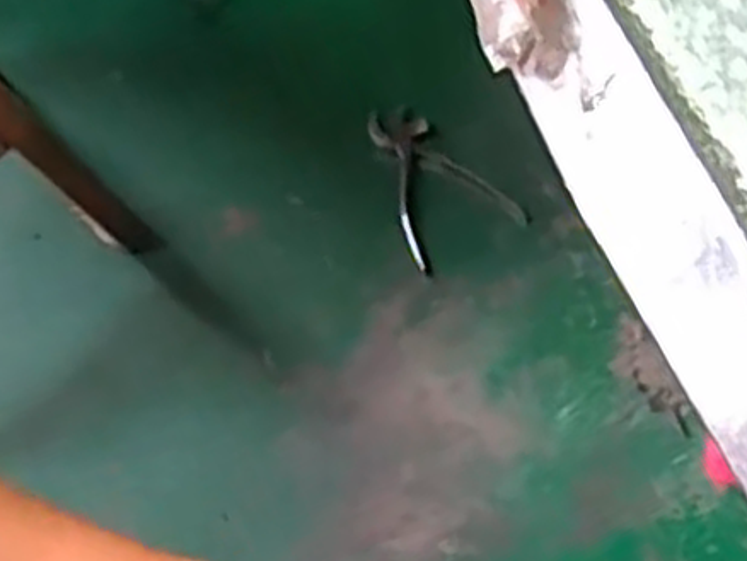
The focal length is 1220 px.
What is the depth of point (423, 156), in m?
1.176
